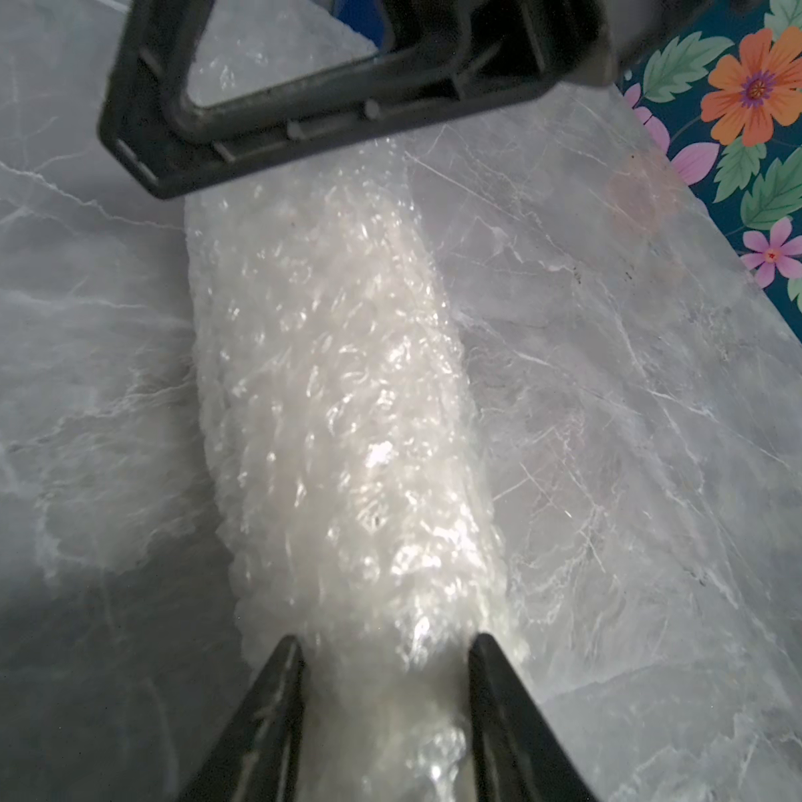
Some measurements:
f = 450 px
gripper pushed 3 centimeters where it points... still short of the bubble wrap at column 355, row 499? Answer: No
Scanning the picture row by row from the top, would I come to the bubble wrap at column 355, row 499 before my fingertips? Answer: Yes
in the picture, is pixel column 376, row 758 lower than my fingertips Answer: Yes
